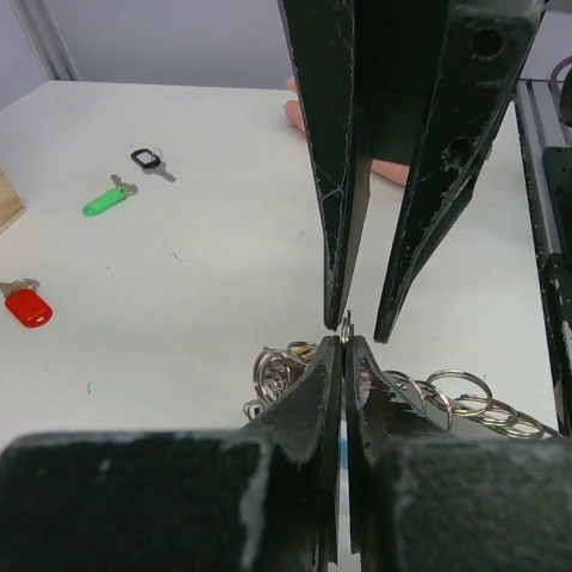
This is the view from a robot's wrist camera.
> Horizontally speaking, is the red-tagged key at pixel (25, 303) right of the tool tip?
no
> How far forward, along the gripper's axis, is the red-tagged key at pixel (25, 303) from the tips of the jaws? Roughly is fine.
approx. 14 cm
